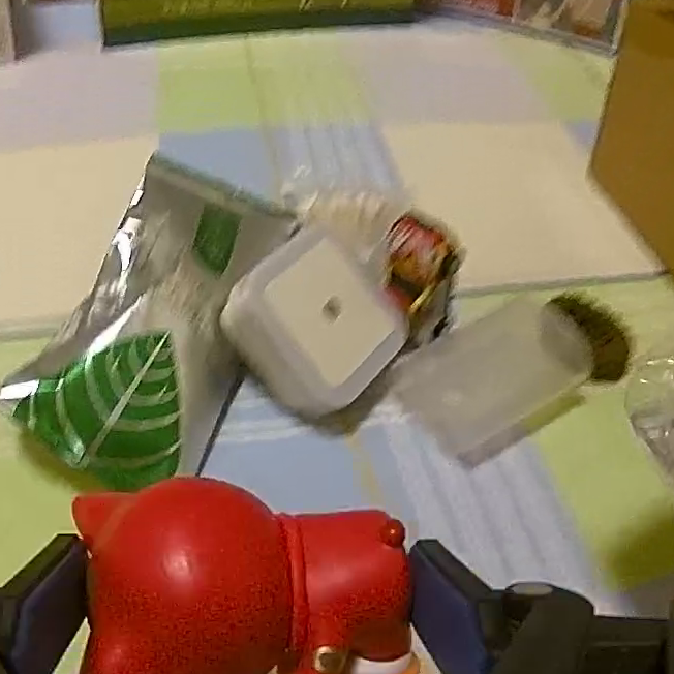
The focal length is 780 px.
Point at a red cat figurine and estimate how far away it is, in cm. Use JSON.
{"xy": [215, 593], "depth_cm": 12.9}
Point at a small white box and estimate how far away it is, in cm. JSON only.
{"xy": [307, 318], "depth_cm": 30.3}
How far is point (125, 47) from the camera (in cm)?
58.2
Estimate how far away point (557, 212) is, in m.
0.434
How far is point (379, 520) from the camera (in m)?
0.149
